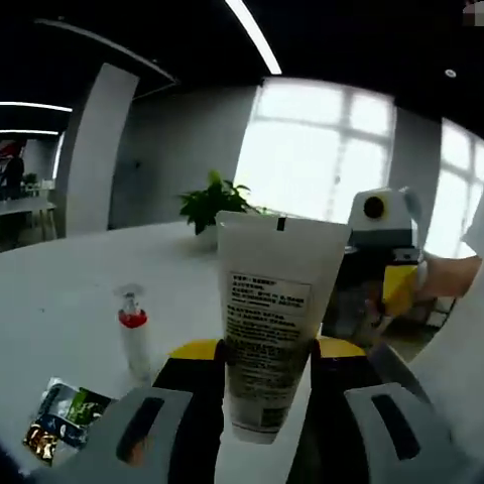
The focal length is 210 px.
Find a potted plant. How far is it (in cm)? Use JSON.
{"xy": [201, 204], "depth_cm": 98.1}
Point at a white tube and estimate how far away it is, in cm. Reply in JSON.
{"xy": [276, 272], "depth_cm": 8.8}
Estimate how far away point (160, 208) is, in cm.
265.6
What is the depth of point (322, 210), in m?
2.214
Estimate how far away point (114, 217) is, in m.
2.880
